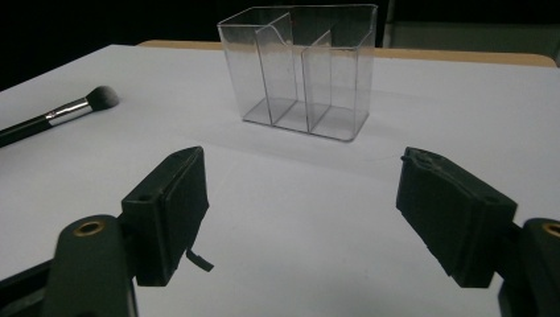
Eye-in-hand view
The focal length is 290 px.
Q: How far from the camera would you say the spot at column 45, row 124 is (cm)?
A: 35.5 cm
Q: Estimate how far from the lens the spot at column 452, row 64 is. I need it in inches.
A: 14.2 in
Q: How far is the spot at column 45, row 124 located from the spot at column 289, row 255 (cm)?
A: 36.1 cm
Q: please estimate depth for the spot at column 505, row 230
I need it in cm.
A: 6.6 cm
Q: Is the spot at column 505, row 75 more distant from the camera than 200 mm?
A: Yes
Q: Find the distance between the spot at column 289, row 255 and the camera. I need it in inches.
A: 7.1 in
